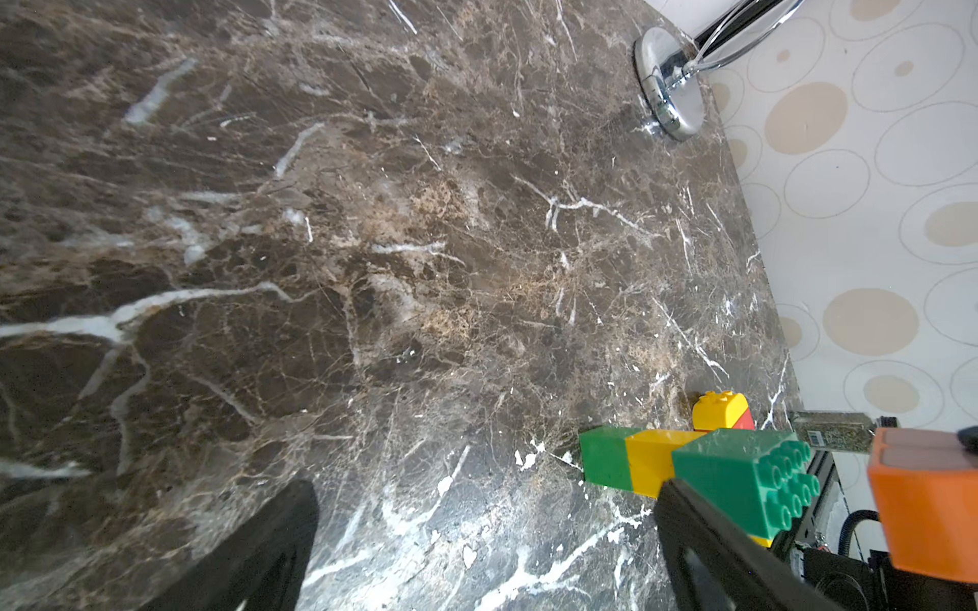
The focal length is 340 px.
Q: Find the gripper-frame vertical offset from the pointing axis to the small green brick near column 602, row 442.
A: Down by 9.8 centimeters.
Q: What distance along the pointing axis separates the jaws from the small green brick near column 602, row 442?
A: 10.9 centimeters.
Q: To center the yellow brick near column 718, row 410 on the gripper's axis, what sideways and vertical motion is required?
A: Right by 23.3 centimeters / down by 15.2 centimeters.
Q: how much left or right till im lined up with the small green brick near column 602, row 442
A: Right by 8.2 centimeters.
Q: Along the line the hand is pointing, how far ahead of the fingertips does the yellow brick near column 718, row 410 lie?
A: 19.6 centimeters.
